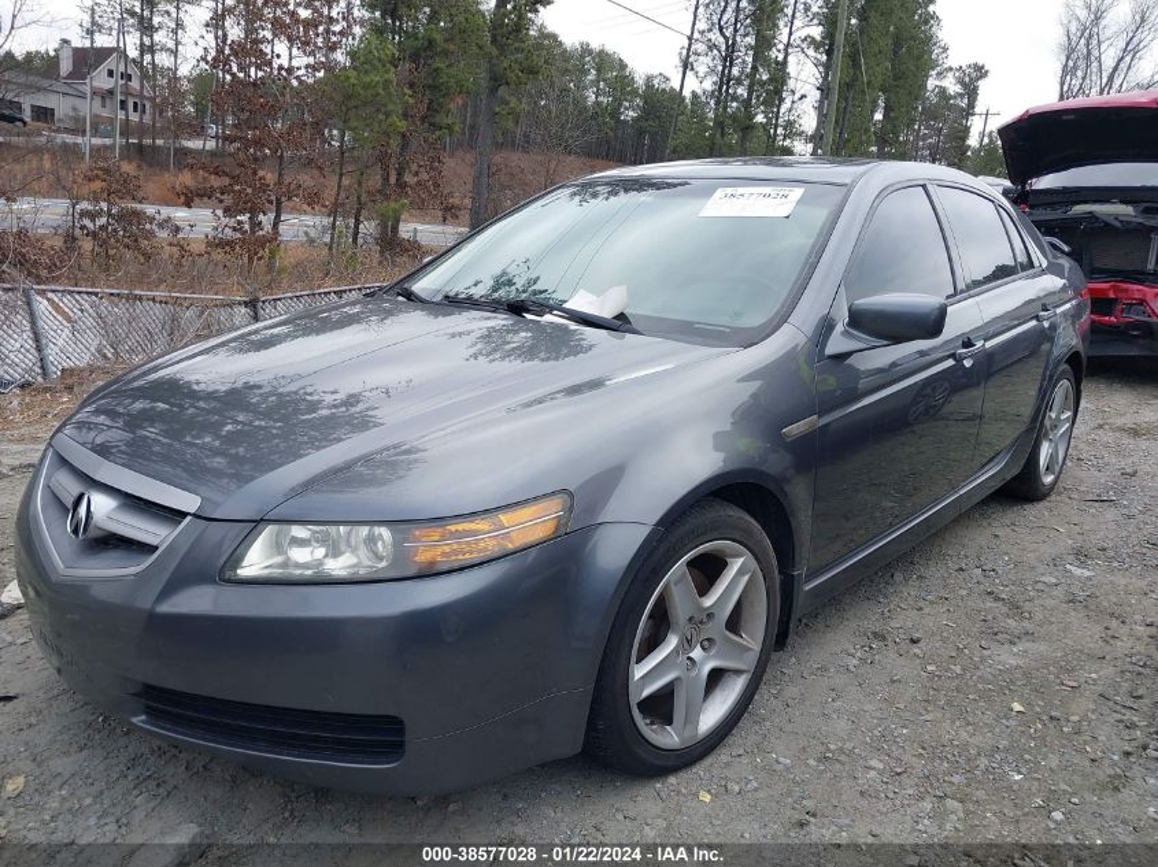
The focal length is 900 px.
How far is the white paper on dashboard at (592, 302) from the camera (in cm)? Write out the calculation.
Endpoints: (564, 306), (628, 300)
Physical size ≈ 20.1 cm
Size in the image = √((628 − 564)² + (306 − 300)²) = 64 px
Distance from the camera = focal length × physical size / size in the image = 900 × 20.1 / 64 = 282.7 cm
